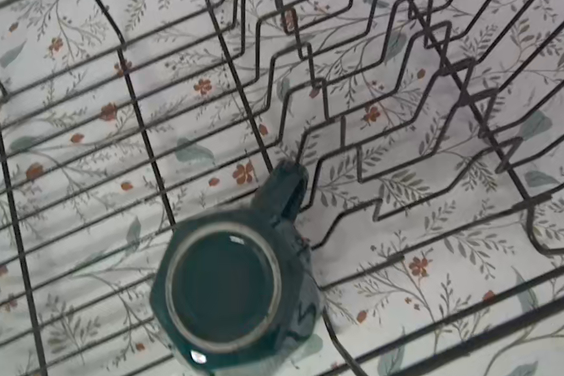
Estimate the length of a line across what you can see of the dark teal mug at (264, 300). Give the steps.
Real size ≈ 6.4 cm
Opposite edges: (211, 212), (295, 350)
Size in pixels = √((295 - 211)² + (350 - 212)²) = 162 px
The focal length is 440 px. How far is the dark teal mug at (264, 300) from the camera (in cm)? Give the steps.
Distance = focal length · real size / size in pixels = 440 · 6.4 / 162 = 17.4 cm
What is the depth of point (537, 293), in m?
0.290
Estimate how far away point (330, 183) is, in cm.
32.6
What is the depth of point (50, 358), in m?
0.310
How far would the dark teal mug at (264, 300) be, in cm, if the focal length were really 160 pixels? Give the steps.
Distance = focal length · real size / size in pixels = 160 · 6.4 / 162 = 6.3 cm
